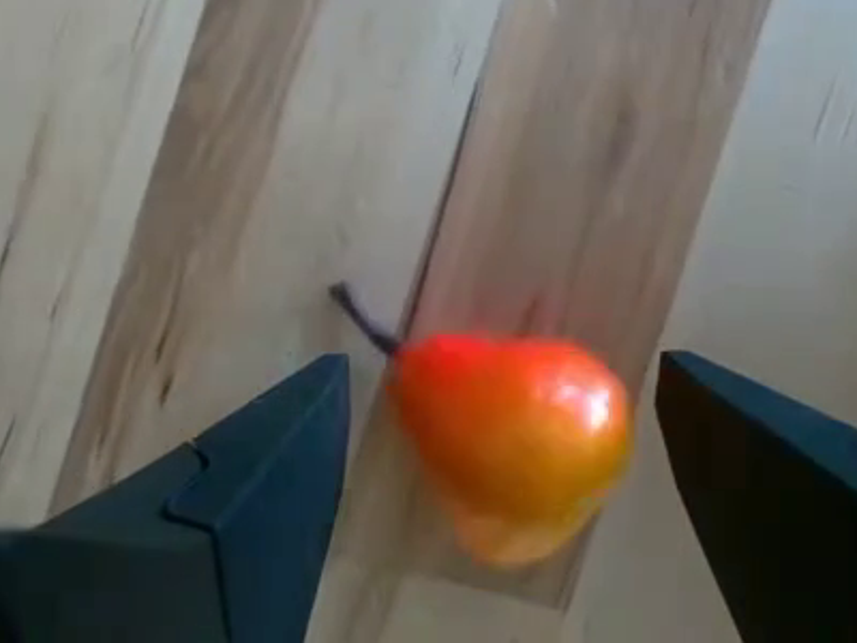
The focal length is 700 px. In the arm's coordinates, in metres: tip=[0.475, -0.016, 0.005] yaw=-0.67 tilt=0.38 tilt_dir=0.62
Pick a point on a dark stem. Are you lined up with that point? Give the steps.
Dark stem: pixel (382, 339)
Spot straight below the gripper: (519, 375)
Gap right in the picture ≈ -0.022 m
Gap up in the picture ≈ 0.005 m
Picture right, in the arm's axes = (cos(yaw), sin(yaw)) = (cos(-0.67), sin(-0.67)) = (0.784, -0.621)
Picture up, in the arm's axes = (-sin(yaw), cos(yaw)) = (0.621, 0.784)
Move = gap right × picture right + gap up × picture up = -0.022 × (0.784, -0.621) + 0.005 × (0.621, 0.784) = (-0.014, 0.018) m
Goal = tip + move = (0.475, -0.016) + (-0.014, 0.018) = (0.461, 0.002) m
Length of the move = √((-0.014)² + 0.018²) = 0.023 m
Lined up (within 0.02 m)? 0.023 ≥ 0.02, so no
